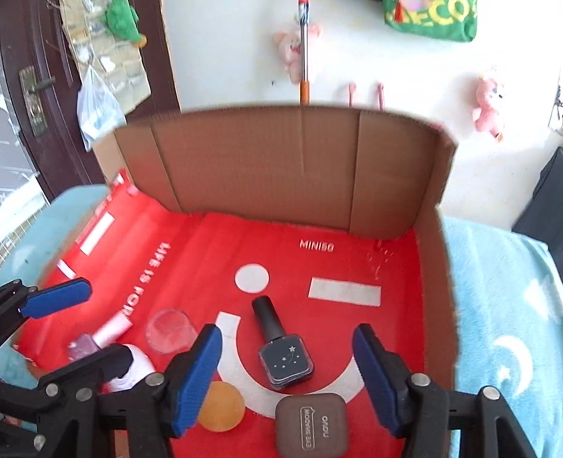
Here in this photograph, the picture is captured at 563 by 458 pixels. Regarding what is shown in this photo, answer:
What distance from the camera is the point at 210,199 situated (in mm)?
299

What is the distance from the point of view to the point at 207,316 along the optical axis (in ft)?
0.70

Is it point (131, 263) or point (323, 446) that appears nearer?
point (323, 446)

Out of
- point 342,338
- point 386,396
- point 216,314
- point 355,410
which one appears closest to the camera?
point 386,396

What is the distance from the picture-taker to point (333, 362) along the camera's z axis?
178 mm

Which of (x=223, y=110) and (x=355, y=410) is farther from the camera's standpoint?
(x=223, y=110)

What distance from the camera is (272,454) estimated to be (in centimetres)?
12.7

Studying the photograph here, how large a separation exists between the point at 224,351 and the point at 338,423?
0.10 meters

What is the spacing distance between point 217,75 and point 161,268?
1.12m

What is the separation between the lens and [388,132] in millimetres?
189

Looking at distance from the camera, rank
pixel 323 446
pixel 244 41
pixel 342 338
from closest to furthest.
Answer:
1. pixel 323 446
2. pixel 342 338
3. pixel 244 41

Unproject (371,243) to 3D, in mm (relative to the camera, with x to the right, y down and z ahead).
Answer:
(94, 13, 262)

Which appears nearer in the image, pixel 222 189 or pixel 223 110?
pixel 223 110

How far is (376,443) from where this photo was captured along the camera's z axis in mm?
123

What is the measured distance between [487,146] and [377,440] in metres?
1.17

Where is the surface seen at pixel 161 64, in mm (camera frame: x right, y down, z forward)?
(-575, -821, 987)

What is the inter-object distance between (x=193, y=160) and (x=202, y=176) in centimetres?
2.2

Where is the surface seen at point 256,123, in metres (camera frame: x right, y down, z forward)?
(-0.022, -0.095, 0.220)

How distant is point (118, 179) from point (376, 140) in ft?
0.92

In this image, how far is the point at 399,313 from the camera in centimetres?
19.7

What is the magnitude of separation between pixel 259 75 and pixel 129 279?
1.05 meters

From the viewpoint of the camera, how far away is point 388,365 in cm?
7.5

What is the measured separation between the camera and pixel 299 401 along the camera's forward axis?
142 millimetres
